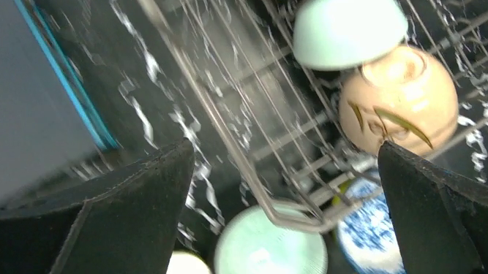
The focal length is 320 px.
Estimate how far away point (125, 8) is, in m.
0.377
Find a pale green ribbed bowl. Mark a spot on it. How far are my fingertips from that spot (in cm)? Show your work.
Where the fingertips would meet: at (284, 145), depth ≈ 14.9 cm
Pale green ribbed bowl: at (266, 251), depth ≈ 33.4 cm
Forward = object depth - fingertip depth = 33.4 - 14.9 = 18.5 cm
Right of the fingertips ≈ -2.2 cm
Down from the fingertips ≈ 13.4 cm
Distance = √(forward² + right² + down²) = √(18.5² + (-2.2)² + 13.4²) = 22.9 cm
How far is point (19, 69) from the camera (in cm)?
31.4
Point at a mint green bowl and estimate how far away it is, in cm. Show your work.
Position in the image: (350, 28)
Opposite edges: (293, 43), (398, 5)
Size in the image = √((398 - 293)² + (43 - 5)²) = 112 px
Actual size ≈ 10.8 cm
Depth = focal length × actual size / size in the image = 320 × 10.8 / 112 = 30.9 cm
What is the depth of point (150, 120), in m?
0.373
